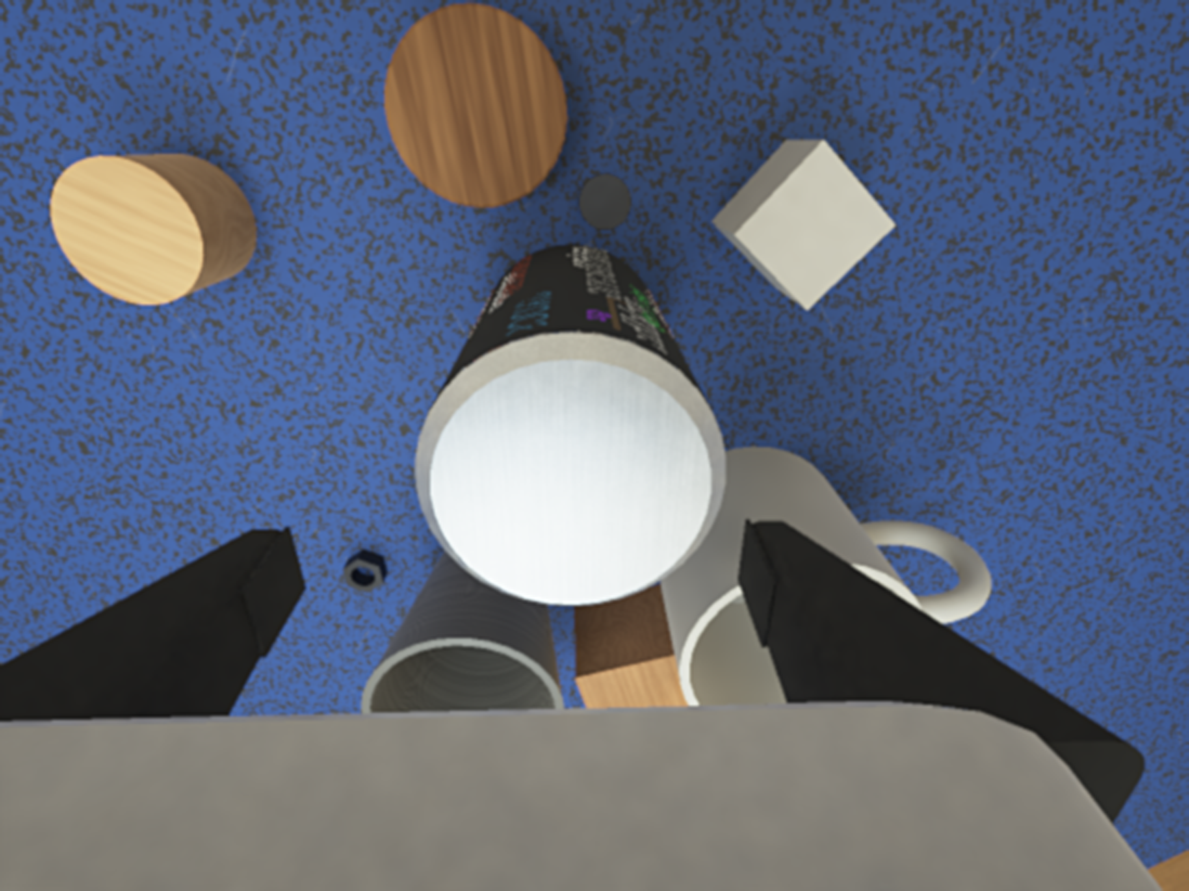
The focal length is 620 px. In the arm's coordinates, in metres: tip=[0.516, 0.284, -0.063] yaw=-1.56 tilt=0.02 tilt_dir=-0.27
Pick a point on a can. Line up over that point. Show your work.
Can: at (571, 437)
Spot straight below the gripper: (530, 484)
Error right in the picture ≈ 0.009 m
Error up in the picture ≈ 0.010 m
Picture right, in the arm's axes = (cos(yaw), sin(yaw)) = (cos(-1.56), sin(-1.56)) = (0.011, -1.000)
Picture up, in the arm's axes = (-sin(yaw), cos(yaw)) = (1.000, 0.011)
Move = error right × picture right + error up × picture up = 0.009 × (0.011, -1.000) + 0.010 × (1.000, 0.011) = (0.010, -0.009) m
New position = tip + move = (0.516, 0.284) + (0.010, -0.009) = (0.526, 0.275) m
Length of the move = √(0.010² + (-0.009)²) = 0.013 m
Lined up to begin with (within 0.02 m)? 0.013 < 0.02, so yes
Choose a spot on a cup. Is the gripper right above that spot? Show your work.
Cup: at (467, 669)
Spot straight below the gripper: (530, 484)
Error right in the picture ≈ -0.040 m
Error up in the picture ≈ -0.143 m
Picture right, in the arm's axes = (cos(yaw), sin(yaw)) = (cos(-1.56), sin(-1.56)) = (0.011, -1.000)
Picture up, in the arm's axes = (-sin(yaw), cos(yaw)) = (1.000, 0.011)
Move = error right × picture right + error up × picture up = -0.040 × (0.011, -1.000) + (-0.143) × (1.000, 0.011) = (-0.143, 0.038) m
New position = tip + move = (0.516, 0.284) + (-0.143, 0.038) = (0.373, 0.322) m
Length of the move = √((-0.143)² + 0.038²) = 0.148 m
Lined up (within 0.02 m)? 0.148 ≥ 0.02, so no
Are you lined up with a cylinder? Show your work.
Cylinder: at (476, 104)
Spot straight below the gripper: (530, 484)
Error right in the picture ≈ -0.017 m
Error up in the picture ≈ 0.072 m
Picture right, in the arm's axes = (cos(yaw), sin(yaw)) = (cos(-1.56), sin(-1.56)) = (0.011, -1.000)
Picture up, in the arm's axes = (-sin(yaw), cos(yaw)) = (1.000, 0.011)
Move = error right × picture right + error up × picture up = -0.017 × (0.011, -1.000) + 0.072 × (1.000, 0.011) = (0.072, 0.018) m
New position = tip + move = (0.516, 0.284) + (0.072, 0.018) = (0.588, 0.302) m
Length of the move = √(0.072² + 0.018²) = 0.074 m
Lined up (within 0.02 m)? 0.074 ≥ 0.02, so no
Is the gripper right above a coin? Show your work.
Coin: at (604, 201)
Spot straight below the gripper: (530, 484)
Error right in the picture ≈ 0.021 m
Error up in the picture ≈ 0.044 m
Picture right, in the arm's axes = (cos(yaw), sin(yaw)) = (cos(-1.56), sin(-1.56)) = (0.011, -1.000)
Picture up, in the arm's axes = (-sin(yaw), cos(yaw)) = (1.000, 0.011)
Move = error right × picture right + error up × picture up = 0.021 × (0.011, -1.000) + 0.044 × (1.000, 0.011) = (0.044, -0.021) m
New position = tip + move = (0.516, 0.284) + (0.044, -0.021) = (0.560, 0.263) m
Length of the move = √(0.044² + (-0.021)²) = 0.049 m
Lined up (within 0.02 m)? 0.049 ≥ 0.02, so no
